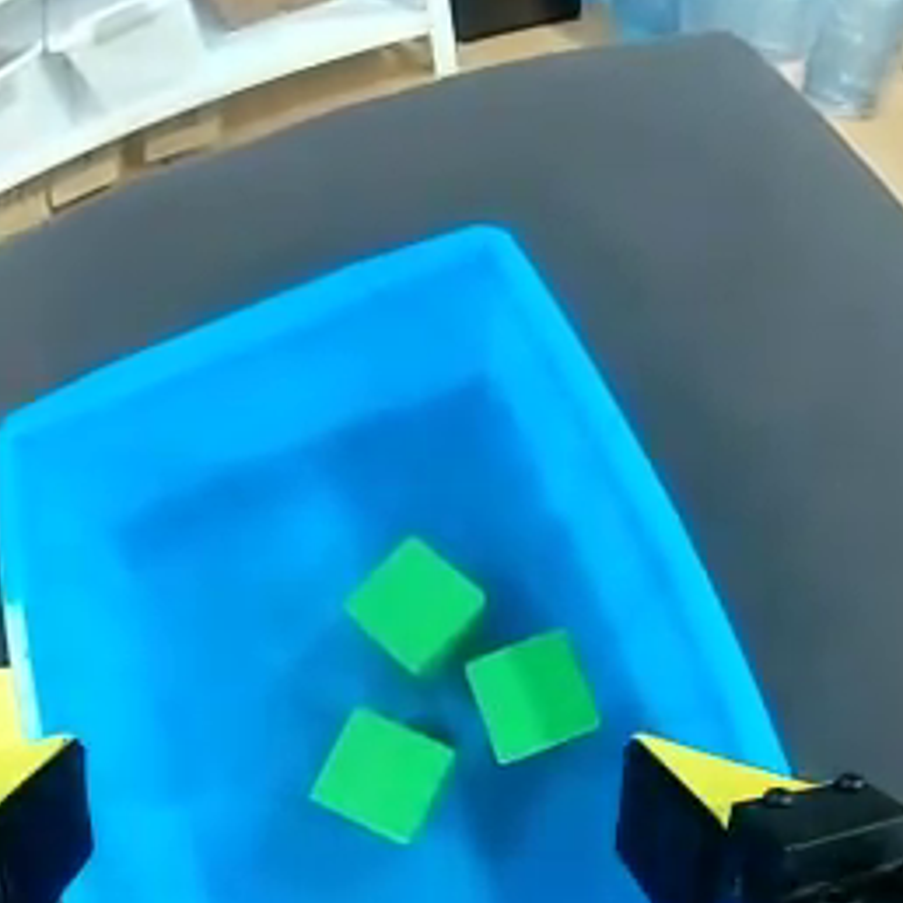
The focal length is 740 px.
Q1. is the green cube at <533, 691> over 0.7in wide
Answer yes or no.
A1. yes

